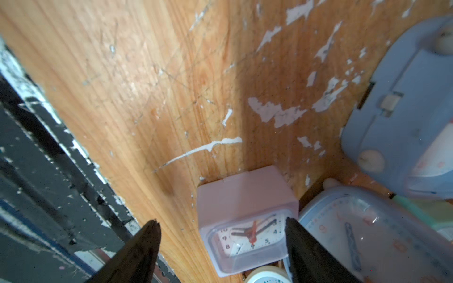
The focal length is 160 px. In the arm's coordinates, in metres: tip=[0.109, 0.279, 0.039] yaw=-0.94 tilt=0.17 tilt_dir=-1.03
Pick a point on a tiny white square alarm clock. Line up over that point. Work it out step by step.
Tiny white square alarm clock: pixel (246, 204)
Going straight down, the gripper lands at: (222, 228)
Error right in the picture ≈ 0.015 m
Error up in the picture ≈ 0.012 m
Picture right, in the arm's axes = (cos(yaw), sin(yaw)) = (cos(-0.94), sin(-0.94)) = (0.590, -0.808)
Picture up, in the arm's axes = (-sin(yaw), cos(yaw)) = (0.808, 0.590)
Move = error right * picture right + error up * picture up = 0.015 * (0.590, -0.808) + 0.012 * (0.808, 0.590) = (0.019, -0.005) m
Goal = tip + move = (0.109, 0.279) + (0.019, -0.005) = (0.128, 0.274) m
Length of the move = sqrt(0.019^2 + (-0.005)^2) = 0.01965 m
Already lined up (within 0.02 m)? 0.01965 < 0.02, so yes
